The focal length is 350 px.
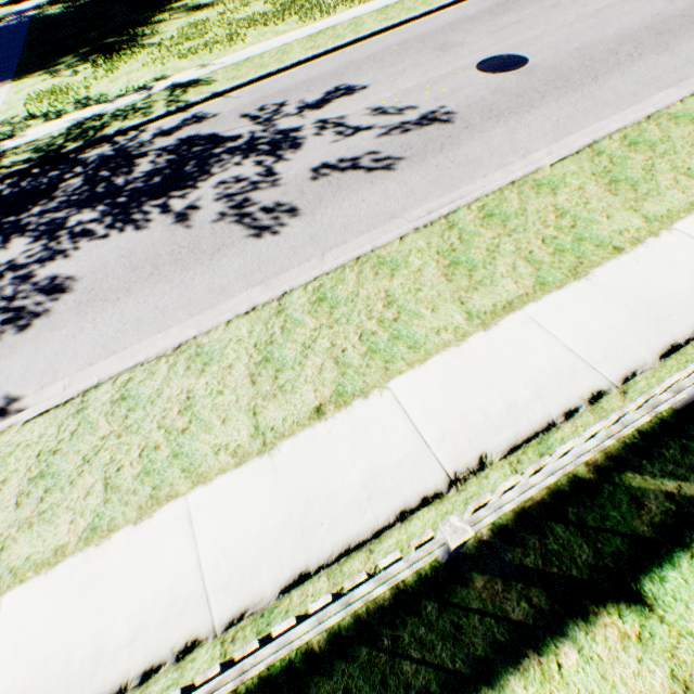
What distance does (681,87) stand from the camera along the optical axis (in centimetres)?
614

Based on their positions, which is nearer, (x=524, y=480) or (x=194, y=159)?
(x=524, y=480)

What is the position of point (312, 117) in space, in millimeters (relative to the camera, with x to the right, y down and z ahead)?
(-799, -5365, 8117)

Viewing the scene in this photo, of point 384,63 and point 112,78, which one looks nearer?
point 384,63

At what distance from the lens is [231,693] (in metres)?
2.53

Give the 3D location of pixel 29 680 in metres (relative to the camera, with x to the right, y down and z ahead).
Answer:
(-2.48, 2.61, 2.71)

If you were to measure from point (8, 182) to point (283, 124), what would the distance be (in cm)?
761

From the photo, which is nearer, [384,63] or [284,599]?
[284,599]

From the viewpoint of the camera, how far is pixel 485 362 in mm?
3600

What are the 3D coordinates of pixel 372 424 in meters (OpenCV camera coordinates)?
(0.25, 0.77, 3.43)

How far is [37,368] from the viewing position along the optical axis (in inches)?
193

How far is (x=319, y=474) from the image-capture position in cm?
324

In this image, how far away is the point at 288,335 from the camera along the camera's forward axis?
4.27m

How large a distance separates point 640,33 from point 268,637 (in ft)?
40.5

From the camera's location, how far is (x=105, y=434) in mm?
3908

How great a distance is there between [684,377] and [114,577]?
459 centimetres

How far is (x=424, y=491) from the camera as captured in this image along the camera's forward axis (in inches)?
118

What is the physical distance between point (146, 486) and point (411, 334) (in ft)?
10.4

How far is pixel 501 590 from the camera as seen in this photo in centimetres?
260

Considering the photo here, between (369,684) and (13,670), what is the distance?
2.85 m

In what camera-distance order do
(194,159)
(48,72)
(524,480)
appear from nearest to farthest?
(524,480), (194,159), (48,72)

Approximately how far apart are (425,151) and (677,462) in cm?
591

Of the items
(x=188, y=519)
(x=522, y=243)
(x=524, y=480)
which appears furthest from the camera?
(x=522, y=243)
